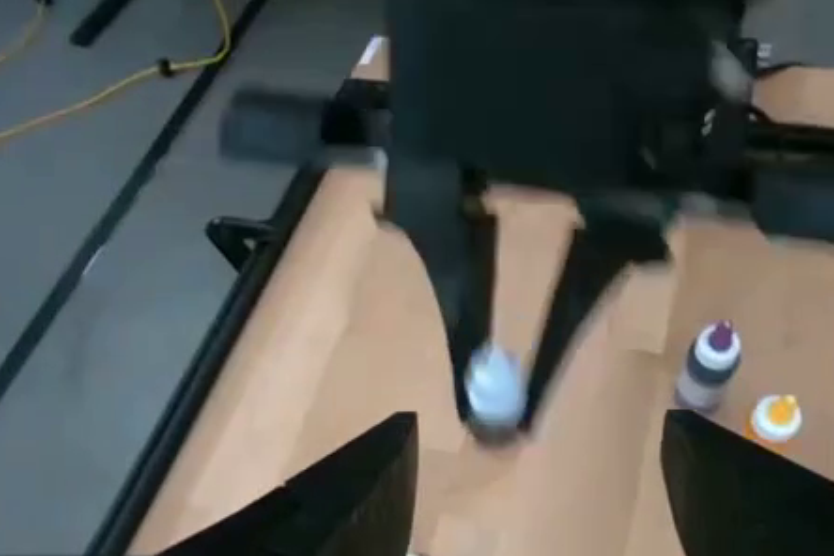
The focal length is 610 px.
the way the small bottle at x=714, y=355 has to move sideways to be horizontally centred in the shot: left.
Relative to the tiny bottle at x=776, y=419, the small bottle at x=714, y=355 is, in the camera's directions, 3 cm to the left, 4 cm up and 3 cm forward.
